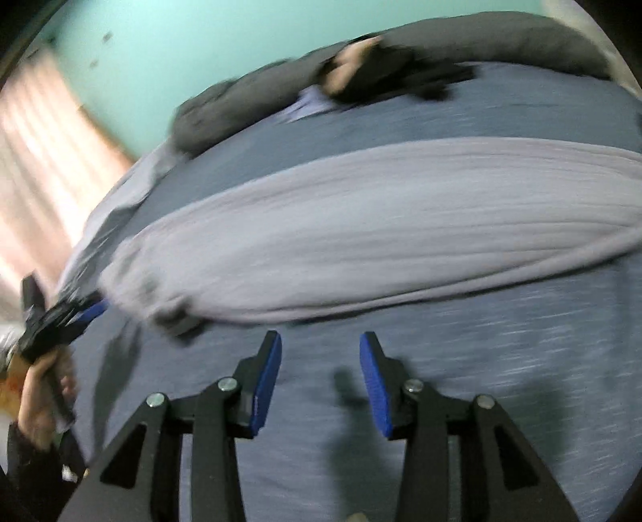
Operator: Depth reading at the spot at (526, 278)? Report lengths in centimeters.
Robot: 12.5
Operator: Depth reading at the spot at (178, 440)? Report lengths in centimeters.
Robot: 6.2
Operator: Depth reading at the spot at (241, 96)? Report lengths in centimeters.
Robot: 64.7
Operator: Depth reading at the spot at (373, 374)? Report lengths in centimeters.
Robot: 9.2
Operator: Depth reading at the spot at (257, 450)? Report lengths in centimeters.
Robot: 13.5
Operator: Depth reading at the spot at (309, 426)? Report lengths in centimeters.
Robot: 13.4
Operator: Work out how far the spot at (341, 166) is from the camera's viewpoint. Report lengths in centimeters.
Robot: 25.7
